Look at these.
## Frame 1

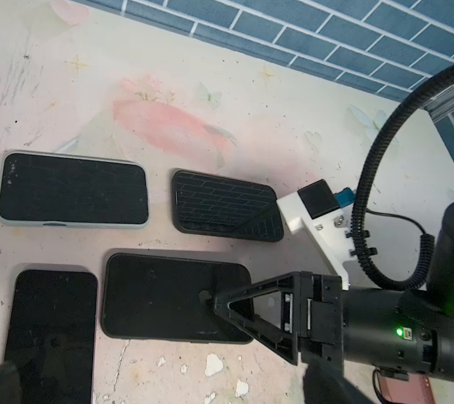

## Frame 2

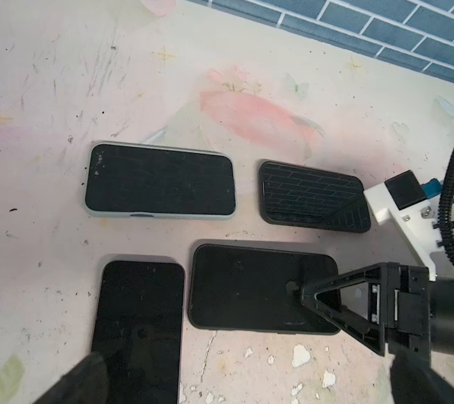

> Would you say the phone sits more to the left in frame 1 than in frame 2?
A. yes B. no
A
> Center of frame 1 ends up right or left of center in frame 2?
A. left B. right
B
